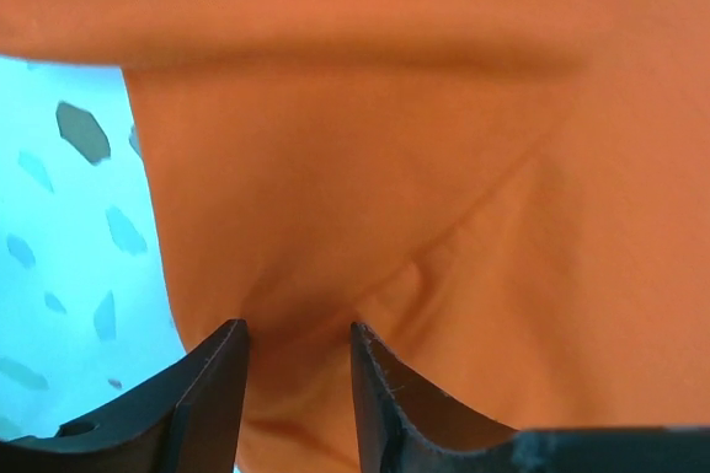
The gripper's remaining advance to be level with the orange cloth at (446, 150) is 0.033 m.
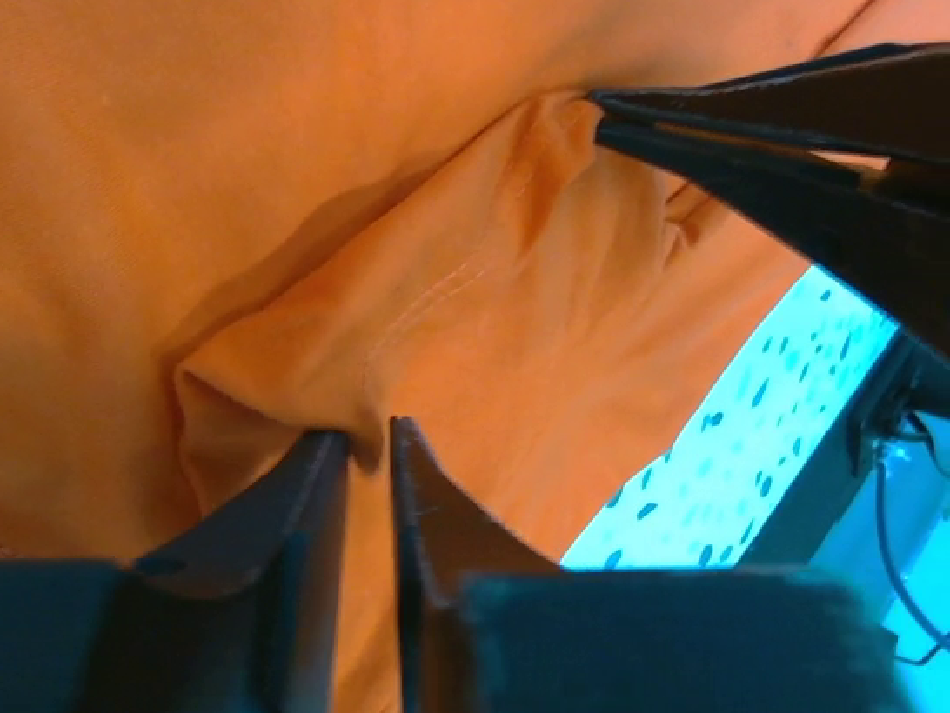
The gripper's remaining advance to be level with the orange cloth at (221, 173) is 0.027 m.
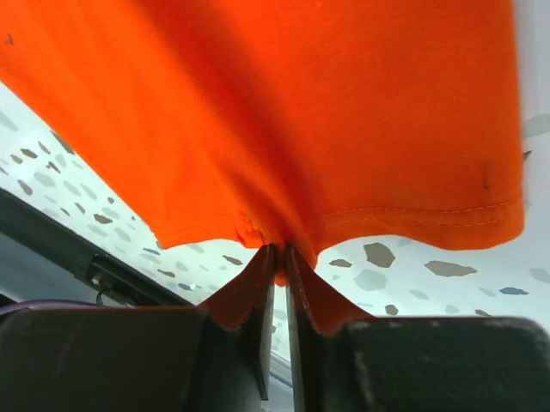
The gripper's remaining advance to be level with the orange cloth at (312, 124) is 0.028 m.
